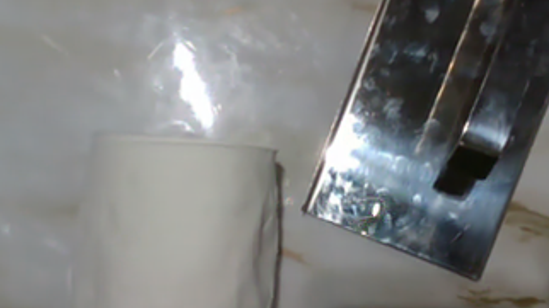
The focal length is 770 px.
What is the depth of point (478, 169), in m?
0.325
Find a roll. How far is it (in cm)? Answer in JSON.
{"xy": [173, 283], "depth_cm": 31.2}
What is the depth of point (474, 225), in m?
0.396
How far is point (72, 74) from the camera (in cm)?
39.8
